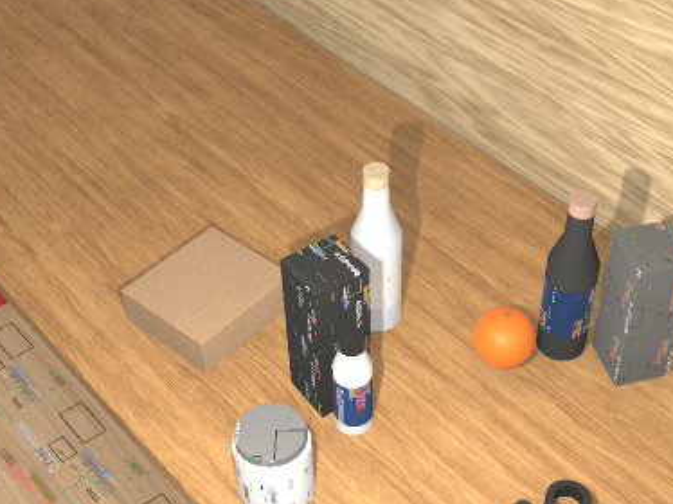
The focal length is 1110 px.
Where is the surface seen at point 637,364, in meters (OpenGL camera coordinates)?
(0.352, -0.131, -1.283)

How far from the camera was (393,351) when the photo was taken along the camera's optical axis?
53.38 inches

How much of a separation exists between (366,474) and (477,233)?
42.6 cm

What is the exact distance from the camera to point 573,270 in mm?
1239

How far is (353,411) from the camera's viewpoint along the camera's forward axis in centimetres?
123.5

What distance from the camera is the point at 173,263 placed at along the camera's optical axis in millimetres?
1407

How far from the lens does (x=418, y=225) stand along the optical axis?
152.5 centimetres

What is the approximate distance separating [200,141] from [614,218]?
0.620 metres

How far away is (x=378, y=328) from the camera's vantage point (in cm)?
137.8

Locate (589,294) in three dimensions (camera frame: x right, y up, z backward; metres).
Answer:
(0.291, -0.049, -1.266)

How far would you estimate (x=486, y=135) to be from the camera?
1.643 m

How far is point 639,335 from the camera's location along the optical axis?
124.8cm

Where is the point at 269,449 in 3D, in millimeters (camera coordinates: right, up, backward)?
(-67, -199, -1118)

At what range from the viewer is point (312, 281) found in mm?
1161
